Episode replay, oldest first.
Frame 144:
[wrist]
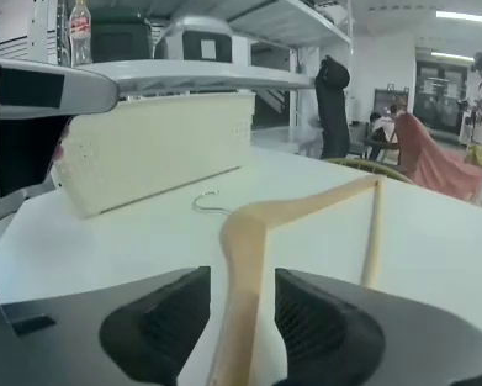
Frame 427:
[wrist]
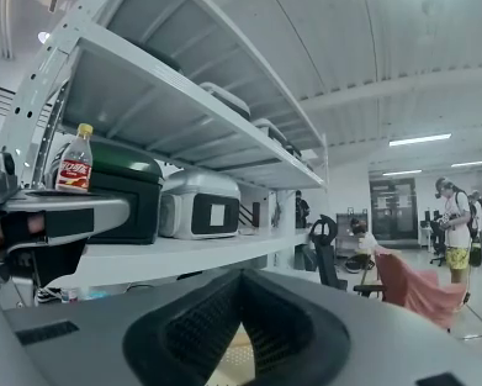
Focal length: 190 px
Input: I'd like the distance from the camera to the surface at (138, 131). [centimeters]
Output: 69.7 cm
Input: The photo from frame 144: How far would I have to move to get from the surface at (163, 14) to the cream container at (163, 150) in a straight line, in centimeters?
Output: 108.1 cm
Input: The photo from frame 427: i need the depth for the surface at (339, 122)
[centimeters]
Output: 303.6 cm
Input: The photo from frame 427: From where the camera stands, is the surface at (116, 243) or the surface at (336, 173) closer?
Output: The surface at (116, 243)
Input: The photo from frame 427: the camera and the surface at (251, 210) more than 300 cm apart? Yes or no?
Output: Yes
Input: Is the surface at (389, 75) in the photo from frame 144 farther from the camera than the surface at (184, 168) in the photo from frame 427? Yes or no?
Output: Yes
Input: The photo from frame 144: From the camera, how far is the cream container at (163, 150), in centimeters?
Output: 26.2 cm
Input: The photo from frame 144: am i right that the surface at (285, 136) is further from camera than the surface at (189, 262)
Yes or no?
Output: Yes
